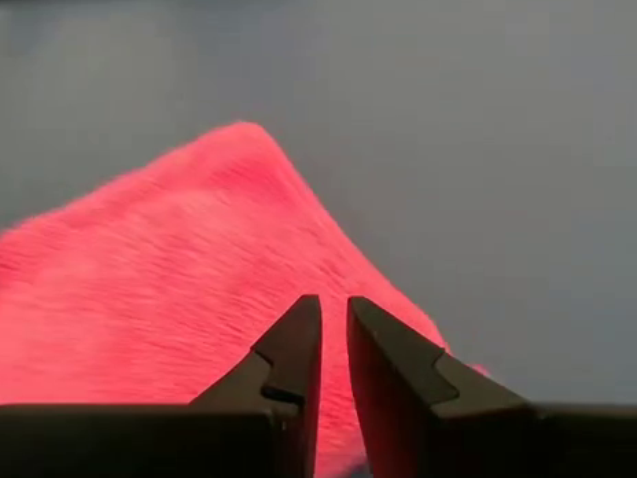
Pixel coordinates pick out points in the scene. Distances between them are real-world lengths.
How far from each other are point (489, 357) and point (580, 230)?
0.248 ft

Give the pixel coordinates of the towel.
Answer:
[150,280]

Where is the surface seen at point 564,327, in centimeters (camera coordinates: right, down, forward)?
(8.7, 3.1, 16.2)

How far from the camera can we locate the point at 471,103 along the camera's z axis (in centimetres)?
25.3

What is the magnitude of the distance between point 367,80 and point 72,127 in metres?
0.18

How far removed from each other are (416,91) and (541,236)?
0.388 feet

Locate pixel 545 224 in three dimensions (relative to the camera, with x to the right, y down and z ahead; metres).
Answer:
(0.096, -0.006, 0.193)

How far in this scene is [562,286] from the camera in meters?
0.17

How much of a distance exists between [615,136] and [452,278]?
0.13 m

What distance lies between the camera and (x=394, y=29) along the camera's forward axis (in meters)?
0.32

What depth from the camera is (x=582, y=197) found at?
0.665ft

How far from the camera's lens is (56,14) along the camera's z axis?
1.222 feet

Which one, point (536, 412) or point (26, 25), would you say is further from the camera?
point (26, 25)

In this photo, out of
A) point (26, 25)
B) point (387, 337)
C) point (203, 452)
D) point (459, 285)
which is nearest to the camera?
point (203, 452)

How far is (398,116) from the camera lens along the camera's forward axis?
0.814ft

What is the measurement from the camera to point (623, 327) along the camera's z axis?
16.1 cm

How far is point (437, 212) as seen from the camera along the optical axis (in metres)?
0.20

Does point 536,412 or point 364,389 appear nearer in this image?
point 536,412
